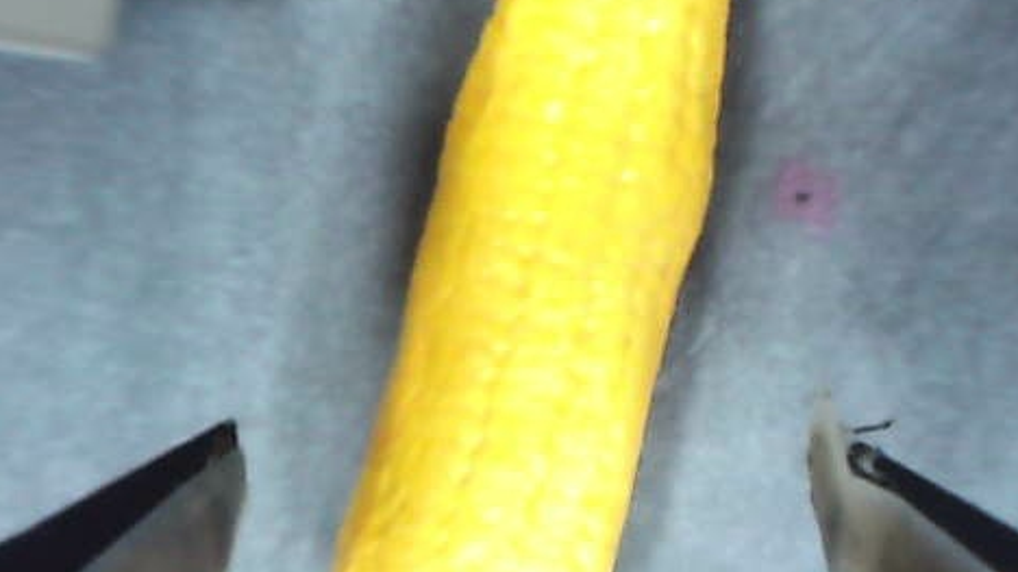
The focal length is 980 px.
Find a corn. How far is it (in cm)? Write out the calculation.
Position in the image: (564, 225)
Opposite edges: (411, 285), (663, 345)
Apparent size = √((663 - 411)² + (345 - 285)²) = 259 px
Actual size ≈ 3.7 cm
Distance = focal length × actual size / apparent size = 980 × 3.7 / 259 = 14.0 cm
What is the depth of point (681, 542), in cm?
16.5
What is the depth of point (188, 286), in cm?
16.9
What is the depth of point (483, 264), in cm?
13.1
